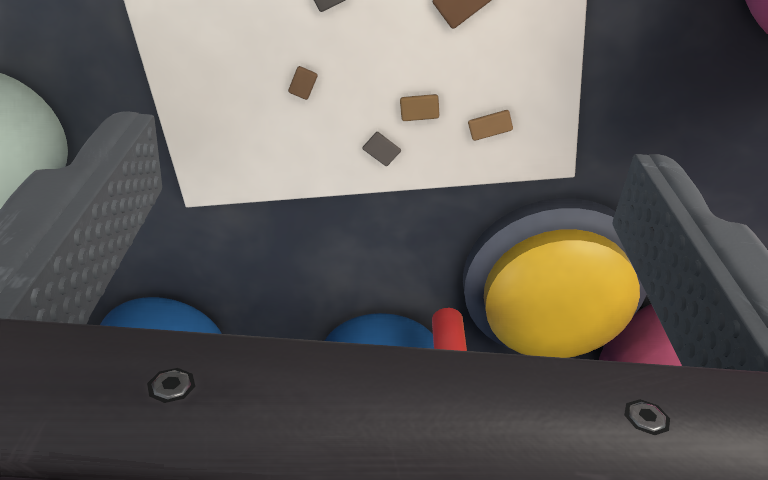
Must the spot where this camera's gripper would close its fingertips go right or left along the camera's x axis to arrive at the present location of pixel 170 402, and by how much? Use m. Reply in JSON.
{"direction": "left", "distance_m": 0.024}

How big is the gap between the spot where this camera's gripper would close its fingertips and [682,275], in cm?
6.8

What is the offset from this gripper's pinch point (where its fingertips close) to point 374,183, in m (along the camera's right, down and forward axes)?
(-0.007, -0.012, 0.181)

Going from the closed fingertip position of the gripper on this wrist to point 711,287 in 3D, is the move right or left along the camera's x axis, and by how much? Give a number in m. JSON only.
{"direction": "right", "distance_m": 0.056}

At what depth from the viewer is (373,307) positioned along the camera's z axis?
39.2cm

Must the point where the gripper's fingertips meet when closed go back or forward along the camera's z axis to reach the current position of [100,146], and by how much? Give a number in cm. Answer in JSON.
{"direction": "back", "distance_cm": 2.4}

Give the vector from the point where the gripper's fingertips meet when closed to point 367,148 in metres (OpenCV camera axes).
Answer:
(-0.010, -0.028, 0.168)

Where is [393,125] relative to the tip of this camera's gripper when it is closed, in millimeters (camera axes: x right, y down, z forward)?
(2, -38, 163)

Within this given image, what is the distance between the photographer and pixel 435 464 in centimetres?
6.5

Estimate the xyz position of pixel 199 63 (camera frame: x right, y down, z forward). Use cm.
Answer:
(-8.4, -8.1, 31.0)

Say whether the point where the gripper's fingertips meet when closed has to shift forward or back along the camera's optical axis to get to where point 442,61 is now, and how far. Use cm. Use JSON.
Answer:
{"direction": "forward", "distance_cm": 14.5}

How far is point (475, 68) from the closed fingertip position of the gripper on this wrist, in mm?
164

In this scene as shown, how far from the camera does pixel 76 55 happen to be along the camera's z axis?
0.311 meters

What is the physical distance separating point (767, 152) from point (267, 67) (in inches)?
9.67

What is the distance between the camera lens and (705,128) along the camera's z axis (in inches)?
12.89

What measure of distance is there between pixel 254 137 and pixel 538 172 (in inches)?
5.56

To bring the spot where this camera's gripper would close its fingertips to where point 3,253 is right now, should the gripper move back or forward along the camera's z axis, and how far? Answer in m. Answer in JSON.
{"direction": "back", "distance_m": 0.057}

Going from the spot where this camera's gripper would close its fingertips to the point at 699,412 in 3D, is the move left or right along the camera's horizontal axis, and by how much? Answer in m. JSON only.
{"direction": "right", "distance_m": 0.032}

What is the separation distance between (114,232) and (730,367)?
4.54 inches

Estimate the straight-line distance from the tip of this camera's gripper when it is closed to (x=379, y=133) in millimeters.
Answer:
168
